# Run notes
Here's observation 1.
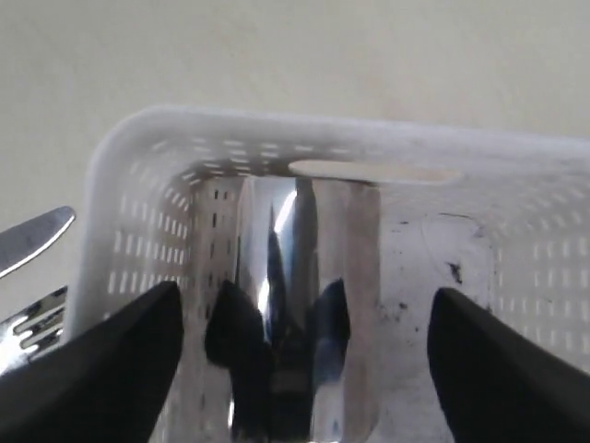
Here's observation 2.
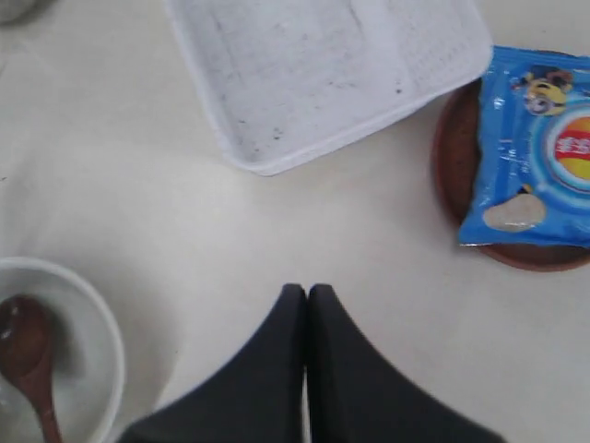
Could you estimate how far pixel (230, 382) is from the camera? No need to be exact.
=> Looks like 7 centimeters.
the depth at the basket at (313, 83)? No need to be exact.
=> I'd estimate 32 centimeters.
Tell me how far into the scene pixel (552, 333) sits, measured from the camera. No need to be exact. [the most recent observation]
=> Roughly 31 centimeters.
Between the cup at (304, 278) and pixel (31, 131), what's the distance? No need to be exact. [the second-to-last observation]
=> The distance is about 14 centimeters.
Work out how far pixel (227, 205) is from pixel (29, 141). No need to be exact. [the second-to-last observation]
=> 11 centimeters
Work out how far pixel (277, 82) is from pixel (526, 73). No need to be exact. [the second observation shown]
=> 16 centimeters or so.
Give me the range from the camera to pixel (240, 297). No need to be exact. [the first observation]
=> About 13 centimeters.
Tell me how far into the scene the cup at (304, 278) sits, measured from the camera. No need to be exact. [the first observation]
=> Its depth is about 13 centimeters.
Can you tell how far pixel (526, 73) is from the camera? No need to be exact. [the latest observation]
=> Looks like 29 centimeters.
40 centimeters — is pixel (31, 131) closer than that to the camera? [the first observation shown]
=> yes
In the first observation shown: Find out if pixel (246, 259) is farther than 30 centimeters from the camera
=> no
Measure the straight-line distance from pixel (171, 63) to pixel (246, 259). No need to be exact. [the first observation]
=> 11 centimeters
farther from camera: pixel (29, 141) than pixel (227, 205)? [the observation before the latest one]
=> yes
